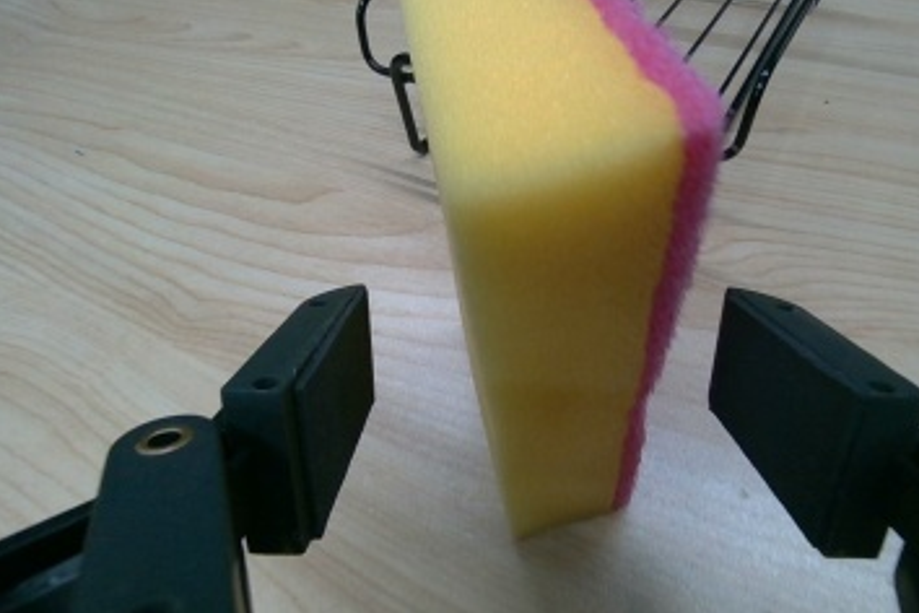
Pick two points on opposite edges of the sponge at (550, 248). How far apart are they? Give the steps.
Actual span ≈ 2.8 cm
Edges: (454, 268), (701, 218)
Span in the image = √((701 - 454)² + (268 - 218)²) = 252 px
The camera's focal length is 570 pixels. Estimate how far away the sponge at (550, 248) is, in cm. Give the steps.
Distance from the camera = focal length · actual span / span in the image = 570 · 2.8 / 252 = 6.3 cm
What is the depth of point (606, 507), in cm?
13.6
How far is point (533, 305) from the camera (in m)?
0.068
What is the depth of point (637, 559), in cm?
13.3
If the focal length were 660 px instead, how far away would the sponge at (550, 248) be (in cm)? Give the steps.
Distance from the camera = focal length · actual span / span in the image = 660 · 2.8 / 252 = 7.3 cm
